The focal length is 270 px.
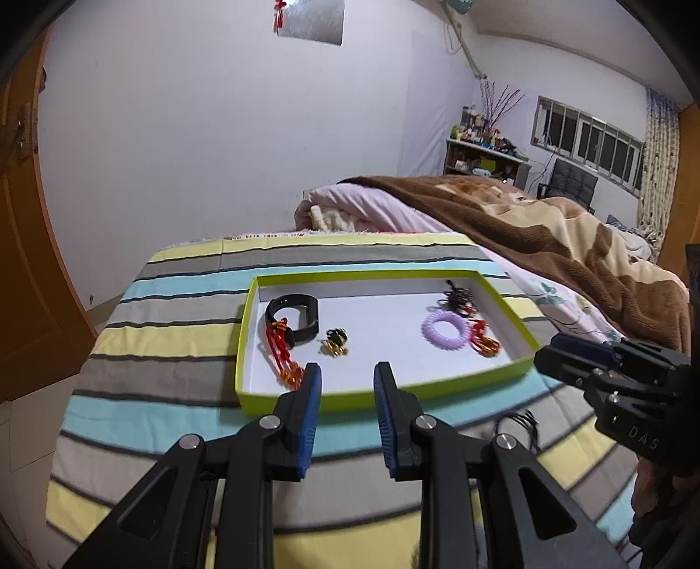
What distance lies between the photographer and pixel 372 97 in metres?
1.286

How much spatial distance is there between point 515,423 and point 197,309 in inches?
13.70

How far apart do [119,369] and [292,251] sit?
284 millimetres

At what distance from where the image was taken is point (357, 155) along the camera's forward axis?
148.1 cm

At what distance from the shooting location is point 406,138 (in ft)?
5.452

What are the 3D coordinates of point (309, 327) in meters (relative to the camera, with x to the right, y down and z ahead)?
(-0.034, 0.025, 0.243)

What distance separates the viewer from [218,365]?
0.220 metres

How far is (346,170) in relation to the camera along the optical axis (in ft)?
4.892

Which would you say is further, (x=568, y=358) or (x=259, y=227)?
(x=259, y=227)

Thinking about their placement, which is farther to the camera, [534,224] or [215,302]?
[534,224]

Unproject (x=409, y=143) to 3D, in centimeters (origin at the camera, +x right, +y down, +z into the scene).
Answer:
(46.9, -116.3, 171.5)

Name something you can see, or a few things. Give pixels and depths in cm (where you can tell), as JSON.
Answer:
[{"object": "brown blanket", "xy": [547, 228], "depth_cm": 60.2}, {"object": "red bead string", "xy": [285, 350]}, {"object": "black wristband", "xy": [298, 315], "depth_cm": 27.9}, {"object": "striped cloth", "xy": [175, 307], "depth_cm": 27.5}, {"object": "purple spiral hair tie", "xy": [442, 326]}, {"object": "red-orange cord", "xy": [484, 339]}]

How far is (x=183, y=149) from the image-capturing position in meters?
0.846

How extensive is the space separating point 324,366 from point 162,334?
17.9 cm

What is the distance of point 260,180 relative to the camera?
117.9cm

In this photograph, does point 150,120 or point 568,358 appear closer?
point 568,358

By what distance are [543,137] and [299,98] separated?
2.179 meters

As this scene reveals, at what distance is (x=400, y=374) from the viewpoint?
0.745 feet
